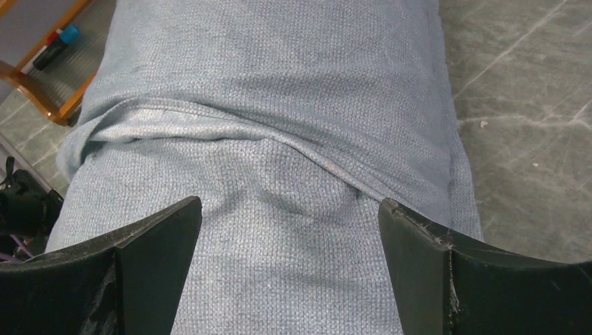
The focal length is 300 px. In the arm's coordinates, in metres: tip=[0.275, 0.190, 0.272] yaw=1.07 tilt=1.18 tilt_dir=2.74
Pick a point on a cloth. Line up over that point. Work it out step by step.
Cloth: pixel (268, 107)
Where the gripper would land: (303, 212)
Offset right in the picture ≈ -0.023 m
Offset up in the picture ≈ 0.069 m
Picture right, in the arm's axes = (cos(yaw), sin(yaw)) = (cos(1.07), sin(1.07)) = (0.480, 0.877)
Picture up, in the arm's axes = (-sin(yaw), cos(yaw)) = (-0.877, 0.480)
Move = offset right * picture right + offset up * picture up = -0.023 * (0.480, 0.877) + 0.069 * (-0.877, 0.480) = (-0.072, 0.013) m
Target = tip + move = (0.275, 0.190) + (-0.072, 0.013) = (0.203, 0.203) m
Distance to move = sqrt((-0.072)^2 + 0.013^2) = 0.073 m
Lined up already (within 0.02 m)? 0.073 >= 0.02, so no
